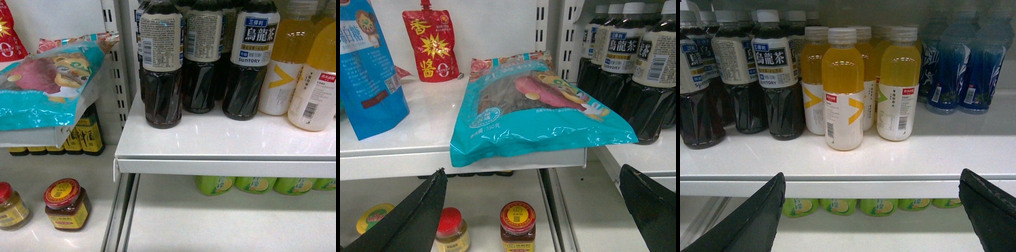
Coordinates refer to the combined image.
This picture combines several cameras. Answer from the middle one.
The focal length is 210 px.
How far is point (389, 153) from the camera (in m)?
0.261
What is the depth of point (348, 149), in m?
0.259
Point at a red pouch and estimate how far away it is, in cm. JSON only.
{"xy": [430, 44], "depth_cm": 46.2}
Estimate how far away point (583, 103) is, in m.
0.284
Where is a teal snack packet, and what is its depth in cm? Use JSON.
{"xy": [534, 116], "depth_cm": 24.4}
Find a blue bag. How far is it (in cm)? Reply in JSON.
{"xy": [366, 68], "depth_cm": 26.5}
